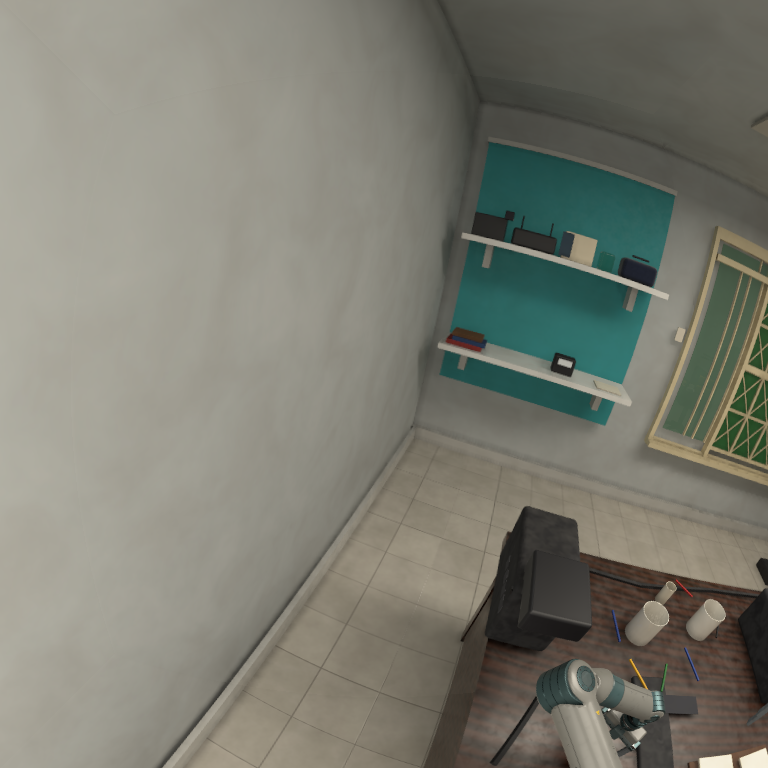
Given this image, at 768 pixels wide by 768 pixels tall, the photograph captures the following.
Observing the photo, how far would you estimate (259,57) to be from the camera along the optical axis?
0.597m

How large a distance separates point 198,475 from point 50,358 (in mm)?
514

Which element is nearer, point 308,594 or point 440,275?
point 308,594

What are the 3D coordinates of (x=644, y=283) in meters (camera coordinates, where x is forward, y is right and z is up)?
(2.178, 1.713, 0.661)

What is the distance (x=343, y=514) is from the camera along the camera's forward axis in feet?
7.500

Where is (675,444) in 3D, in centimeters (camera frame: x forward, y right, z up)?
(276.6, 250.7, -52.0)

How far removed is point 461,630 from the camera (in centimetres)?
184.6

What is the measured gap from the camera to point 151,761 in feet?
2.560

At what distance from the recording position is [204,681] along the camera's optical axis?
109.3cm

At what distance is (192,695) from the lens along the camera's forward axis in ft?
3.348

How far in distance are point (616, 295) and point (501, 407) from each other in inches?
53.25

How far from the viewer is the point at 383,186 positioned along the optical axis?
4.649 ft

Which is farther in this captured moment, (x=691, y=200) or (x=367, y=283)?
(x=691, y=200)

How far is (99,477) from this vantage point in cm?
58.5

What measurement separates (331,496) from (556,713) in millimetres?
1563

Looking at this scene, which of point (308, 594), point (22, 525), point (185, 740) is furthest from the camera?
point (308, 594)

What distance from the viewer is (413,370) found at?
2.984 meters

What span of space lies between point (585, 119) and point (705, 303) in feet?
5.610

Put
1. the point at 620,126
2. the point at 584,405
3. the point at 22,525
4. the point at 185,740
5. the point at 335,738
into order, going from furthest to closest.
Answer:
1. the point at 584,405
2. the point at 620,126
3. the point at 335,738
4. the point at 185,740
5. the point at 22,525

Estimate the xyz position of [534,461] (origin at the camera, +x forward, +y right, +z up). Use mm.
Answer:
(3378, 1358, -699)

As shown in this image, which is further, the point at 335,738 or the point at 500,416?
the point at 500,416

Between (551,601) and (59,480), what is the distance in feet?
3.547

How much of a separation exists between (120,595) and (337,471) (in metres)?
1.319
